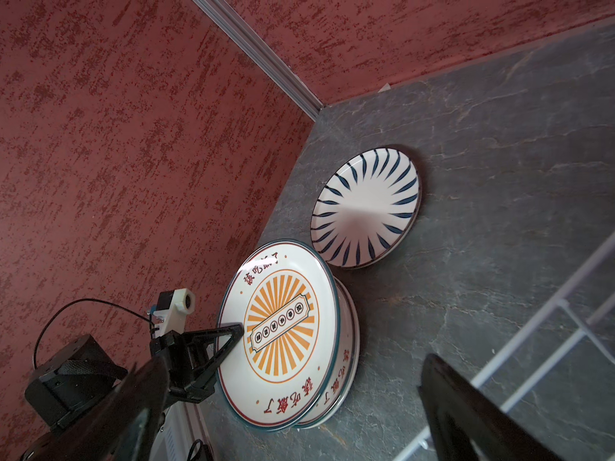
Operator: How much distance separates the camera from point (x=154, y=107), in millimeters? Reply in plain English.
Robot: Approximately 513 mm.
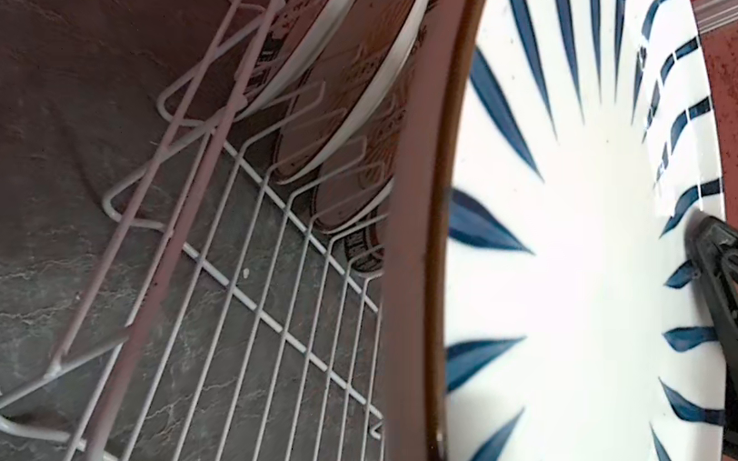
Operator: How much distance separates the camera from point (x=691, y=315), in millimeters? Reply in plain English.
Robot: Approximately 213 mm.
